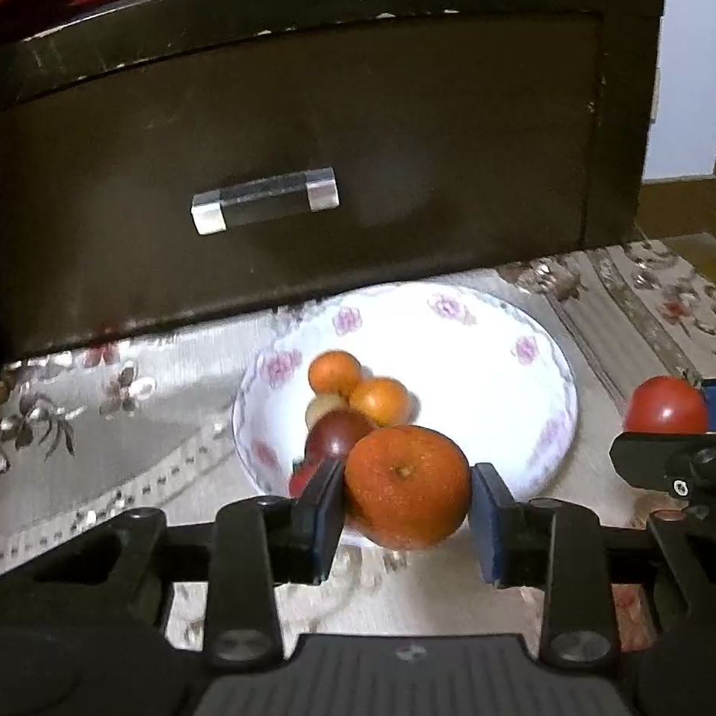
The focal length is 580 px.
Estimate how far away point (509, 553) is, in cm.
10.1
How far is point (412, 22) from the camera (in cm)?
29.1
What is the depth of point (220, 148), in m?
0.314
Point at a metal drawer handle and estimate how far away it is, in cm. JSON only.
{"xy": [303, 192], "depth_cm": 32.9}
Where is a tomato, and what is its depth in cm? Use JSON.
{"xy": [665, 405], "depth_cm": 16.7}
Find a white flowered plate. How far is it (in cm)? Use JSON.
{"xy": [488, 377], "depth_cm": 32.8}
